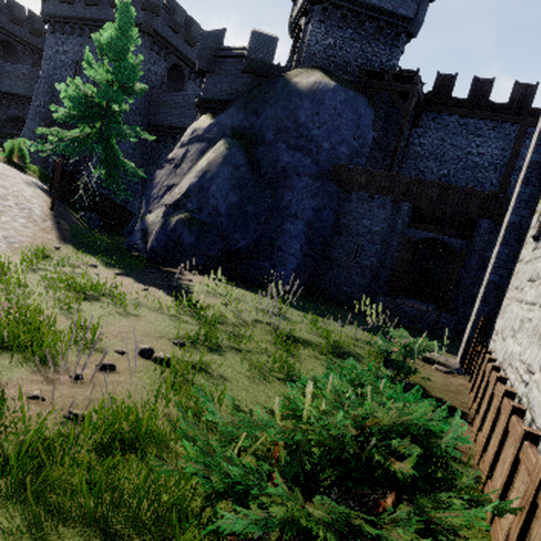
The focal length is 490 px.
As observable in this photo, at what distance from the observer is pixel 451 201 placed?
2071cm

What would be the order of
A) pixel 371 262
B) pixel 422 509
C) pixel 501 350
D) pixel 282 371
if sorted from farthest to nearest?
pixel 371 262 → pixel 501 350 → pixel 282 371 → pixel 422 509

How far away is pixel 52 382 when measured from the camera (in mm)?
5735

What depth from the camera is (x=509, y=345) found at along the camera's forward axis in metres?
9.15

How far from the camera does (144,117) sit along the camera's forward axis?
39.7 meters

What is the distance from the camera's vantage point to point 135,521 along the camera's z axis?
3.47 m

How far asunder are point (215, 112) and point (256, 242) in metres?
9.69

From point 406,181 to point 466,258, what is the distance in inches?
157

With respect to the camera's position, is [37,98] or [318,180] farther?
[37,98]

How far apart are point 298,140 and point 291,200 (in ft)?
9.57

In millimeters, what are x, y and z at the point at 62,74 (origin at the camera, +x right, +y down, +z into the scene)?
(-17217, -15911, 41400)

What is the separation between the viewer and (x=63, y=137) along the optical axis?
25264 mm

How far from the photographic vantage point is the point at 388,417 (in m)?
4.05

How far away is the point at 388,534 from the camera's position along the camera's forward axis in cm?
293

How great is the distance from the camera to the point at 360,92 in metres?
25.2

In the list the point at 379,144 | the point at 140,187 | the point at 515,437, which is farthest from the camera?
the point at 140,187

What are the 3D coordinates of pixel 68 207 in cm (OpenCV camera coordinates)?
(-980, -295, 2362)

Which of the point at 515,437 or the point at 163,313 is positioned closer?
the point at 515,437

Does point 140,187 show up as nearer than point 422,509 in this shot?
No

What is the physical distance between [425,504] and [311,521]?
928 millimetres

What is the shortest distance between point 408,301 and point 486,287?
8.76m

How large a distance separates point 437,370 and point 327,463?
8.83m

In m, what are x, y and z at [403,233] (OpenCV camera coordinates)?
(5.55, -1.44, 21.24)
